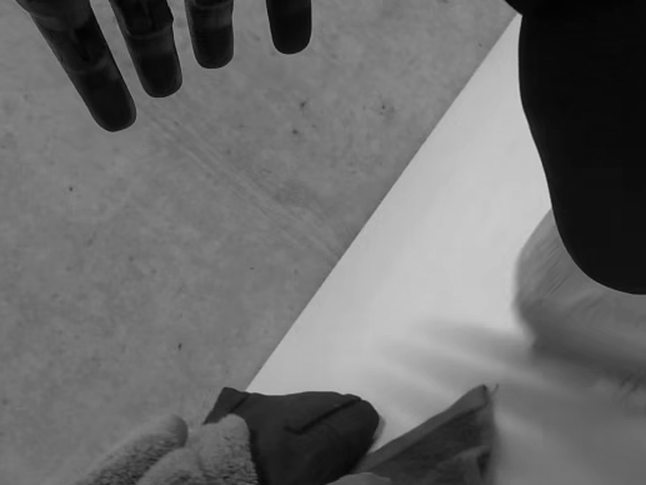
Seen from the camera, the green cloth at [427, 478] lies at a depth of 23.0 cm.
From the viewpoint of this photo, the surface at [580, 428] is 20.9 cm away.
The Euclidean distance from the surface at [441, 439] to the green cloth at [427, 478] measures 3.2 cm.
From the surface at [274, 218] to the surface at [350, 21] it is 29.8 cm.
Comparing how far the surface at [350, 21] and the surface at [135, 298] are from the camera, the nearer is the surface at [135, 298].
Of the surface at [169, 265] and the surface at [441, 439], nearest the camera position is the surface at [441, 439].
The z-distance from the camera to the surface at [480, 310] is 31.7 cm.
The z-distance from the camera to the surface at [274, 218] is 64.1 cm.
